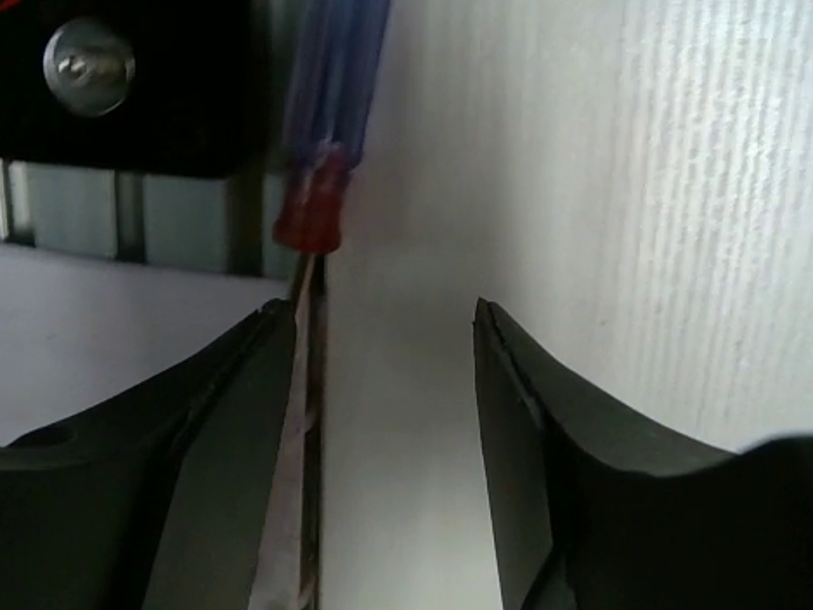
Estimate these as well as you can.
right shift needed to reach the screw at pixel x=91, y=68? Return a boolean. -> False
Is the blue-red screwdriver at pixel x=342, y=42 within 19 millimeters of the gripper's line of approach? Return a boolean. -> False
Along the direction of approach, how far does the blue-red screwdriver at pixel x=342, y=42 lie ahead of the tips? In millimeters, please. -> 35 millimeters
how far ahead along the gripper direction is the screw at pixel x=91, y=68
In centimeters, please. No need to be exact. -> 4 centimeters
